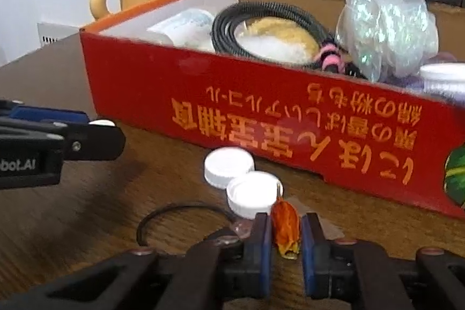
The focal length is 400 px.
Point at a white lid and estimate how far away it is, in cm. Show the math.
Pixel: (223, 163)
Edge pixels: (205, 179), (246, 151)
Size in the image = √((246 − 205)² + (179 − 151)²) = 50 px
Physical size ≈ 3.0 cm
Distance = focal length × physical size ÷ size in the image = 400 × 3.0 ÷ 50 = 24.0 cm
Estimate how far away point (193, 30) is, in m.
0.285
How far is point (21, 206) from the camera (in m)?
0.200
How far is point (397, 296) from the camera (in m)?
0.070
